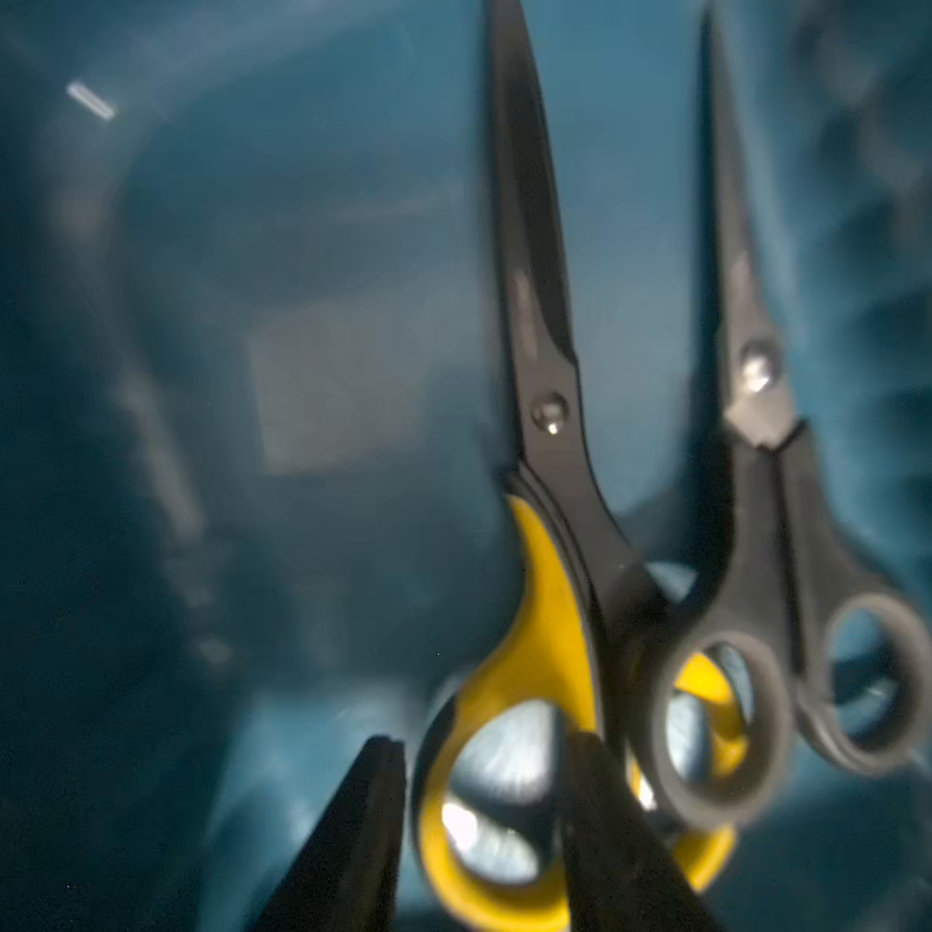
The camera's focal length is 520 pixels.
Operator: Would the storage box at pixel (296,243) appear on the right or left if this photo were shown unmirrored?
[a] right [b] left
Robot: [b] left
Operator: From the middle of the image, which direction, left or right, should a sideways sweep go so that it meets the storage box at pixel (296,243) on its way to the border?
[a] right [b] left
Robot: [b] left
